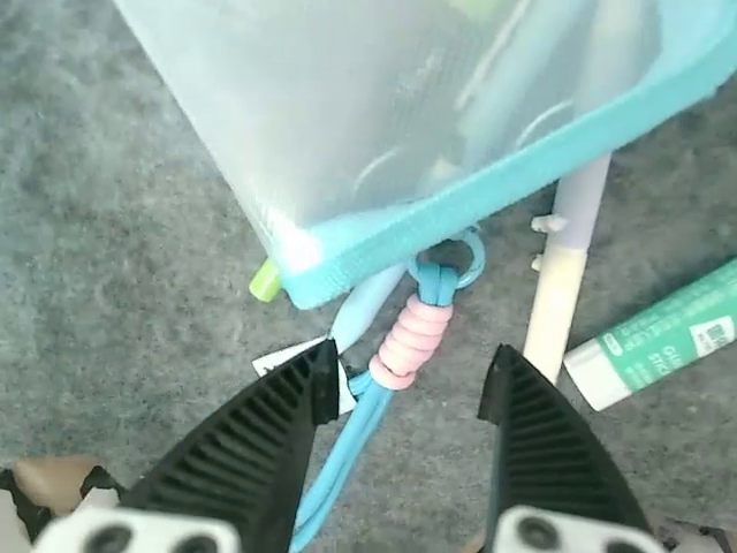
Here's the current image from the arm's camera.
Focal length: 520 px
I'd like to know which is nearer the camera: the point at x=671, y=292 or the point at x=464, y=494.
The point at x=671, y=292 is nearer.
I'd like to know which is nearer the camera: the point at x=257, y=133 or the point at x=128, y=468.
The point at x=257, y=133 is nearer.
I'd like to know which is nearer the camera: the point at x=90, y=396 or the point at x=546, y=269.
The point at x=546, y=269 is nearer.
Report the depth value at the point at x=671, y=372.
About 17.1 centimetres.
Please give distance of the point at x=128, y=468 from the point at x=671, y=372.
My estimate is 20.6 centimetres.
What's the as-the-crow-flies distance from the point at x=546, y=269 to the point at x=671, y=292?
They're about 4.0 centimetres apart.
